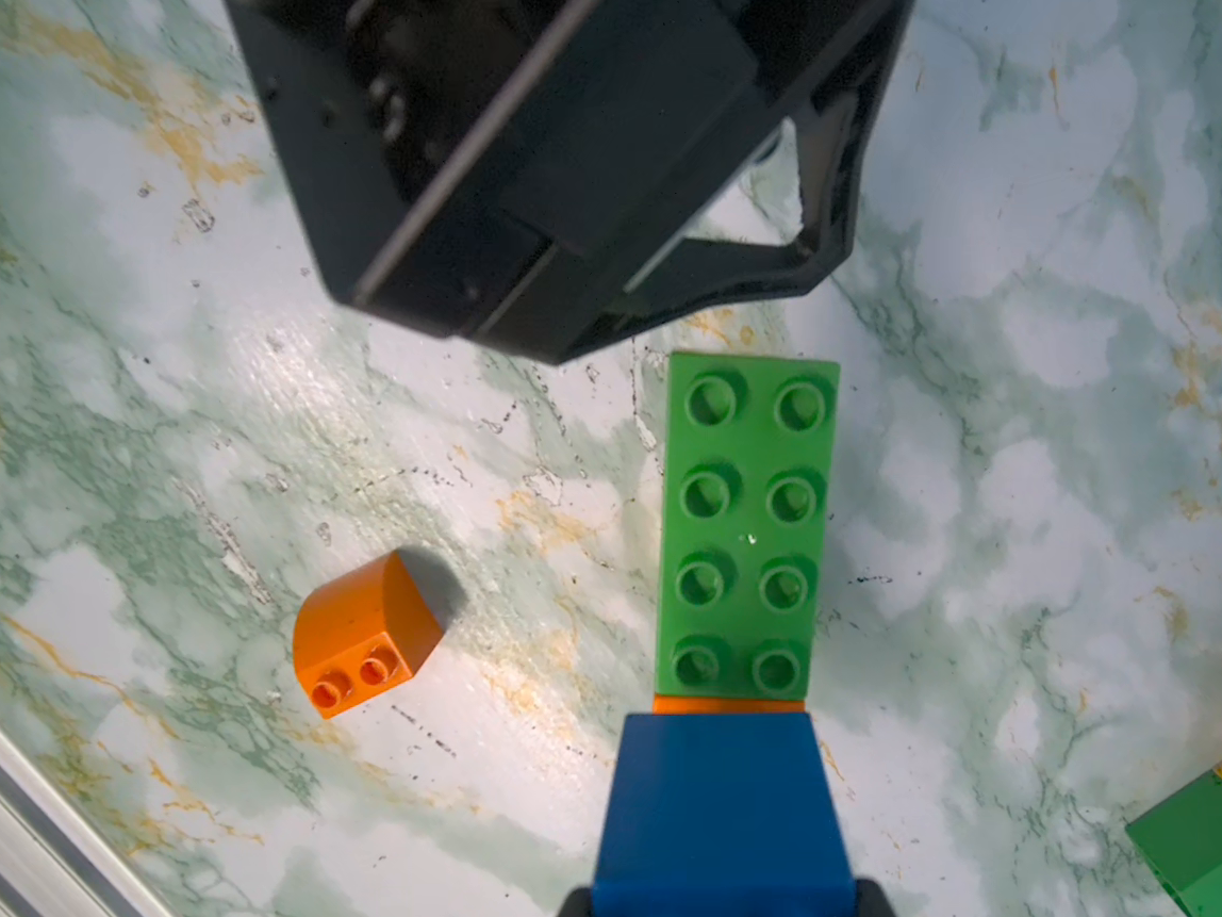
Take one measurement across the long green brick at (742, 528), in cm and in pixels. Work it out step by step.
Real size ≈ 2.9 cm
Endpoints: (662, 524), (823, 532)
Size in pixels = √((823 − 662)² + (532 − 524)²) = 161 px
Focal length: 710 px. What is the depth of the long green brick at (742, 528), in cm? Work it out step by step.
Distance from the camera = focal length × real size ÷ size in pixels = 710 × 2.9 ÷ 161 = 12.8 cm
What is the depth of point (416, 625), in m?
0.224
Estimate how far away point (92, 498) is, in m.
0.221
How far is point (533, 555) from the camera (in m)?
0.233
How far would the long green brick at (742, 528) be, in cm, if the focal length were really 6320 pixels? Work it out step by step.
Distance from the camera = focal length × real size ÷ size in pixels = 6320 × 2.9 ÷ 161 = 113.8 cm
